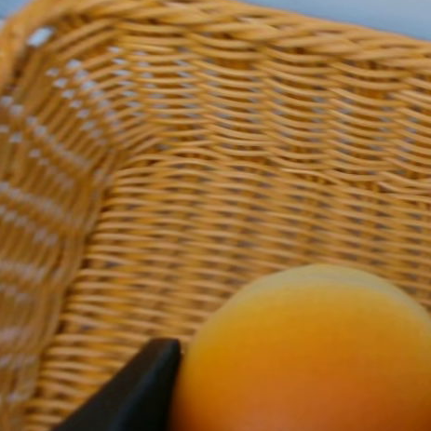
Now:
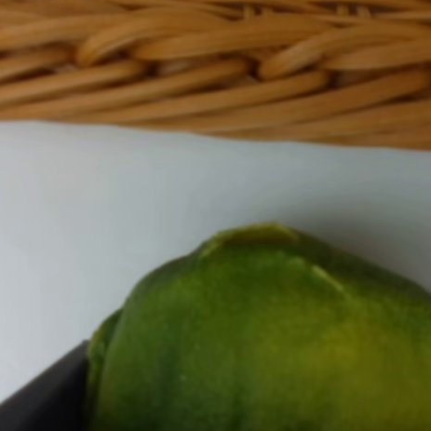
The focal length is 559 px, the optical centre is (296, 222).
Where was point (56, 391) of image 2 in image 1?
on the gripper
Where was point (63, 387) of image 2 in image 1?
on the gripper
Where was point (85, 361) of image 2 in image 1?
on the gripper
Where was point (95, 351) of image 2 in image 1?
on the gripper
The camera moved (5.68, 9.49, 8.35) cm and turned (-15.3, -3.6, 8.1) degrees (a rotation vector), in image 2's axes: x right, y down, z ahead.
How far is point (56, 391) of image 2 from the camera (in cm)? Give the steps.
Match in image 1: it moves with the camera, so can't triangulate
Depth ~ 9.6 cm
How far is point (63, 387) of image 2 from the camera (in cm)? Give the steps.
Match in image 1: it moves with the camera, so can't triangulate
Depth ~ 9.8 cm
